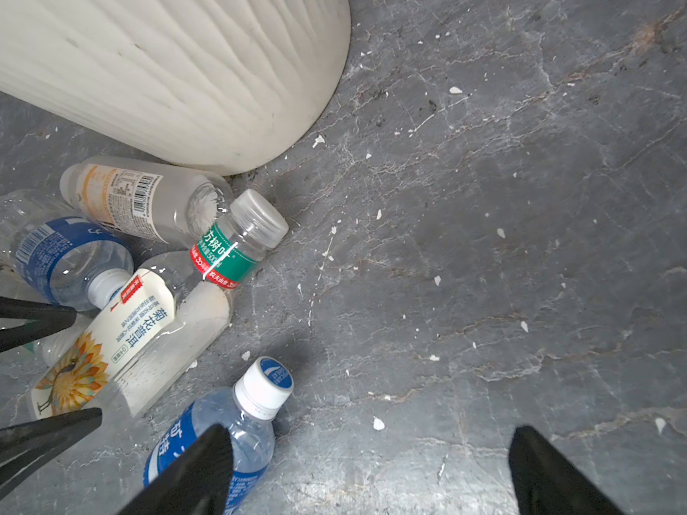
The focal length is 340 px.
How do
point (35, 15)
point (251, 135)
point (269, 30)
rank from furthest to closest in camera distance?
point (251, 135) → point (269, 30) → point (35, 15)

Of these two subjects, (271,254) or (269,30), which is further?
(271,254)

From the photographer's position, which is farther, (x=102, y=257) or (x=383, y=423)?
(x=102, y=257)

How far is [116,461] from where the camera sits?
0.302 meters

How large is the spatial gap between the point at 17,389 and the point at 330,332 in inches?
13.23

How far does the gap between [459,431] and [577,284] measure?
111 mm

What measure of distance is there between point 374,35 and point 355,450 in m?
0.295

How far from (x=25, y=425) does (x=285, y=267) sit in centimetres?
15.9

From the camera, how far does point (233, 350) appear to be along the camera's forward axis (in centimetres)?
27.6

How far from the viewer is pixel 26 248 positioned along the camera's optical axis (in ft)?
0.926

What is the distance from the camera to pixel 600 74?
203 millimetres

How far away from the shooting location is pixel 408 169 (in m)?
0.243

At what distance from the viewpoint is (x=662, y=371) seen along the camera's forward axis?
17.1 centimetres

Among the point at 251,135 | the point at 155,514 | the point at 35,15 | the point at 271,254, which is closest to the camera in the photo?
the point at 155,514

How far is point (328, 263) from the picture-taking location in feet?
0.839

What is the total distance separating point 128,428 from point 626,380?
1.201 ft

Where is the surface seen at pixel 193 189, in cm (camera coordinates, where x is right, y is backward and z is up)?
(-10.8, -25.4, 4.7)

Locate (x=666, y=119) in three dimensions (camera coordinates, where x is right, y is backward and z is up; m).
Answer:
(0.196, -0.186, 0.079)

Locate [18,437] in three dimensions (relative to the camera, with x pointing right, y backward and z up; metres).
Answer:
(-0.158, -0.181, -0.082)

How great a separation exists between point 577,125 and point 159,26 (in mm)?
241

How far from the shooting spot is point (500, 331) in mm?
205

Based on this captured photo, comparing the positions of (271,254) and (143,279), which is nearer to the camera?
(143,279)

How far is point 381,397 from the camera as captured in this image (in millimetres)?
227
